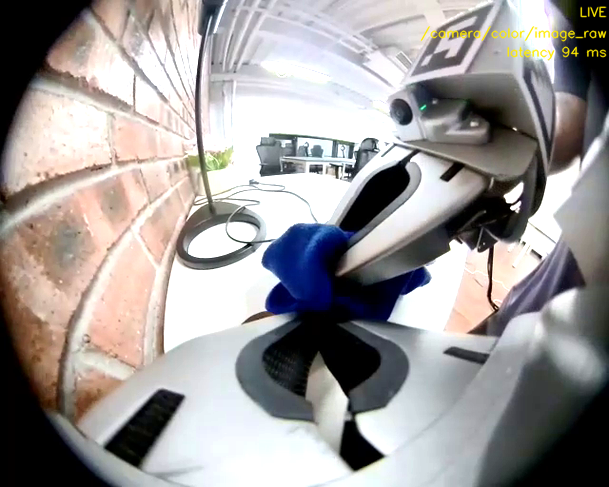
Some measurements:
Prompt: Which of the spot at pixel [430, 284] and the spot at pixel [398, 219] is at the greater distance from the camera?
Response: the spot at pixel [430, 284]

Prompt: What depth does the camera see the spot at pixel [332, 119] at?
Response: 142.1 inches

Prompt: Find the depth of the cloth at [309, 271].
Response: 3.8 inches

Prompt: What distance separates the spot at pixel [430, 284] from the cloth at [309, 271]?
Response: 6.2 inches

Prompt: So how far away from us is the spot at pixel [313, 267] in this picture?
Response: 3.8 inches

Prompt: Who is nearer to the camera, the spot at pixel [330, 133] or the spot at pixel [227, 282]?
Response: the spot at pixel [227, 282]

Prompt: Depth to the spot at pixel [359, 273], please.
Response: 3.6 inches

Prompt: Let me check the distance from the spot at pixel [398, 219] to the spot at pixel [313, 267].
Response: 2.4 inches

